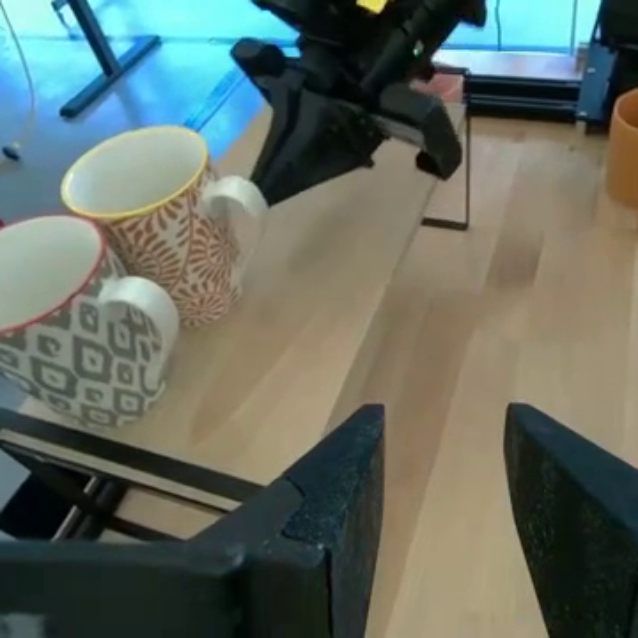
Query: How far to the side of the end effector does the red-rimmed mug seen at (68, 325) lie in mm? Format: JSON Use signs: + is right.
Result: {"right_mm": -161}
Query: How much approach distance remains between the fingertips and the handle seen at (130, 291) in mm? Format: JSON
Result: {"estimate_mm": 171}
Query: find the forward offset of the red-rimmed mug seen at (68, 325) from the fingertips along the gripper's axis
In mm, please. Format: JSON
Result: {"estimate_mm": 153}
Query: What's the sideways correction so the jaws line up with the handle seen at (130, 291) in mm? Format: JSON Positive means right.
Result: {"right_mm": -138}
